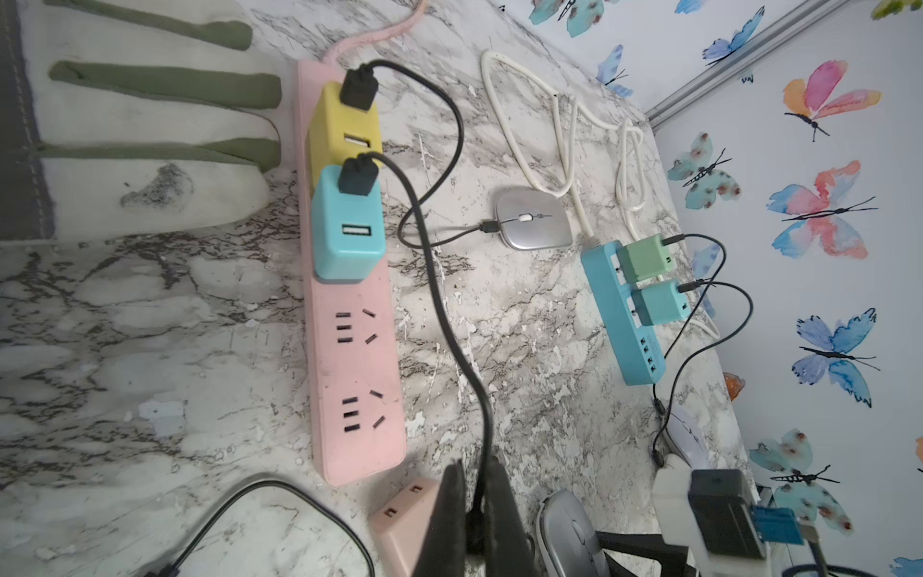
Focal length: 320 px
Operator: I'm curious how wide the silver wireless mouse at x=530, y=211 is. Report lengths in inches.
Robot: 2.3 in
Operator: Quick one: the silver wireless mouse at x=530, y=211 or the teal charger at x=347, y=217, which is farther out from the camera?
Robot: The silver wireless mouse
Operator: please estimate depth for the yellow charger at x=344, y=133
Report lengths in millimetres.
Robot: 149 mm
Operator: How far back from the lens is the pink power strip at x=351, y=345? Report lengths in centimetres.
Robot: 17.2 cm
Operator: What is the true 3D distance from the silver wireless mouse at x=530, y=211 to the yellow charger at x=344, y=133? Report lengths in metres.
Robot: 0.203 m
